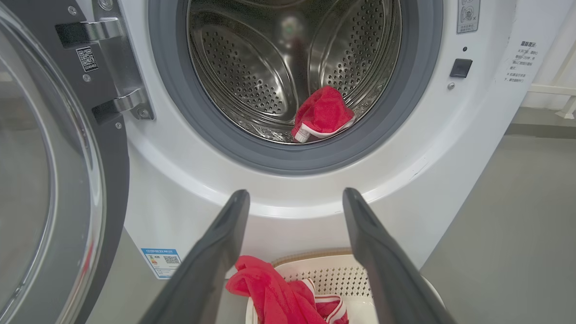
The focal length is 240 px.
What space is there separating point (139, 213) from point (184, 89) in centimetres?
21.9

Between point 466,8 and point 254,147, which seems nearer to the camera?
point 466,8

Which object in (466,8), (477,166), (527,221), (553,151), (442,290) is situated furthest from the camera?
(553,151)

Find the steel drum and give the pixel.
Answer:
(289,59)

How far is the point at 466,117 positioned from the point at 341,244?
0.919 ft

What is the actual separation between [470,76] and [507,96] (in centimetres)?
5.2

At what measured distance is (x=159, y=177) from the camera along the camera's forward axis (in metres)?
0.34

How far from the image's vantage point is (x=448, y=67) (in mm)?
265

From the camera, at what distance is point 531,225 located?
658 millimetres

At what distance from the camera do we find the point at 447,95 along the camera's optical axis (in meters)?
0.28

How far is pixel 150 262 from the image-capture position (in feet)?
1.46

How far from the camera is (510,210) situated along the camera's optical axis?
2.318 feet

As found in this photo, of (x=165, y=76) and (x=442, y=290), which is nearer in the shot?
(x=165, y=76)

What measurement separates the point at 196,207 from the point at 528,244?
867mm

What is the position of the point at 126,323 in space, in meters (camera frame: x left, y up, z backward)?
(0.292, -0.292, -0.407)

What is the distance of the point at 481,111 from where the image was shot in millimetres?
278

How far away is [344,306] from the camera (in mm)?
452

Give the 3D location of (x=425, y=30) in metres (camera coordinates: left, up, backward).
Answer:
(-0.149, 0.142, -0.251)
